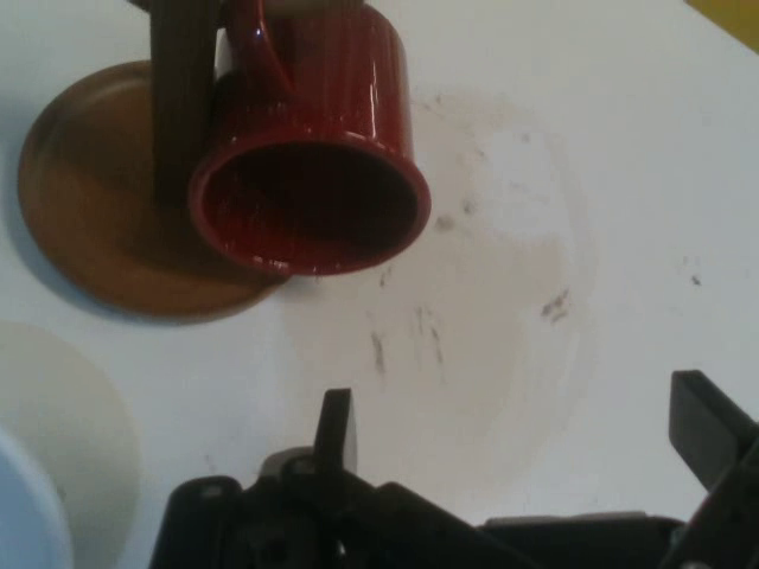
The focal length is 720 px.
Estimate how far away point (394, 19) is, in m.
0.459
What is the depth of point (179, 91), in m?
0.279
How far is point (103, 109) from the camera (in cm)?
36.7
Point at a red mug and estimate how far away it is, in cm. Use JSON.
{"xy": [306, 186], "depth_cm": 34.6}
